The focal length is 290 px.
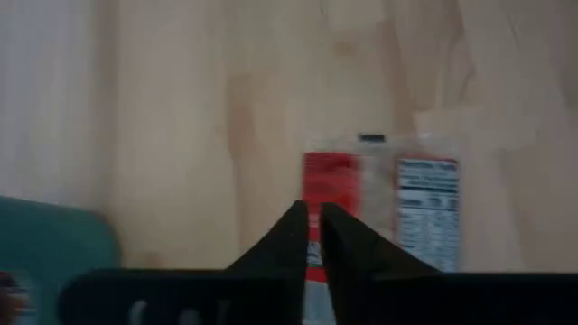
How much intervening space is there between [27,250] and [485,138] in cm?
29.9

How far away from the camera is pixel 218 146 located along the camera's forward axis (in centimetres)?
24.7

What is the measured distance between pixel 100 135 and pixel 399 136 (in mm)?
268

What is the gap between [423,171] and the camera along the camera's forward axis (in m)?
0.208

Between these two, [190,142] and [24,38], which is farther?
[24,38]

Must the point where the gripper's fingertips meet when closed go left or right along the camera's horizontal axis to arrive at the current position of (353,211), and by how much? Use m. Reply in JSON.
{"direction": "right", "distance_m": 0.035}

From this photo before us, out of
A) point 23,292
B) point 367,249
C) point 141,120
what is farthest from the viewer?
point 141,120

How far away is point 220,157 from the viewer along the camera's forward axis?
0.245m

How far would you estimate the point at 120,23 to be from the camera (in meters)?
0.296

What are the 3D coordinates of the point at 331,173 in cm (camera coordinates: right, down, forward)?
(3.1, 0.6, 22.2)

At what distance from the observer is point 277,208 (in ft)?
0.744

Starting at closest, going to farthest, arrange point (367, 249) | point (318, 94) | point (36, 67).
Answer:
point (367, 249) < point (318, 94) < point (36, 67)

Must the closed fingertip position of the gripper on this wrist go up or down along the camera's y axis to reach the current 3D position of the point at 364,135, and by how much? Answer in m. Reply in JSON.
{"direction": "up", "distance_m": 0.041}

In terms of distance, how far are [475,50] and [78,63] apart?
14.44 inches

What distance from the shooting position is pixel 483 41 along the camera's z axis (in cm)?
21.5

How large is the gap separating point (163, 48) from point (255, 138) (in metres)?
0.134

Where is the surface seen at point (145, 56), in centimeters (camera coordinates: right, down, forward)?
(-14.1, -10.5, 28.1)

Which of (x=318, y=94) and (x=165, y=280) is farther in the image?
(x=318, y=94)

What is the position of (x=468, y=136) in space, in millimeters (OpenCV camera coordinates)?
(126, -20, 206)

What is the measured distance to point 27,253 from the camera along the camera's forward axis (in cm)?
16.7

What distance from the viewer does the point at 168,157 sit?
25.6 cm

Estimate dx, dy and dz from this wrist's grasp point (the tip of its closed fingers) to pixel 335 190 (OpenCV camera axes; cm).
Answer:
(2.3, 0.0, 11.0)

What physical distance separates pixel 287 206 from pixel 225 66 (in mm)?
136

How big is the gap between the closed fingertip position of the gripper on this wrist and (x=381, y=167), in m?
0.121

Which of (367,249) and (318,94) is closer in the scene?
(367,249)

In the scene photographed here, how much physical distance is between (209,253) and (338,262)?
17.7 centimetres

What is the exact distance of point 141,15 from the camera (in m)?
0.292
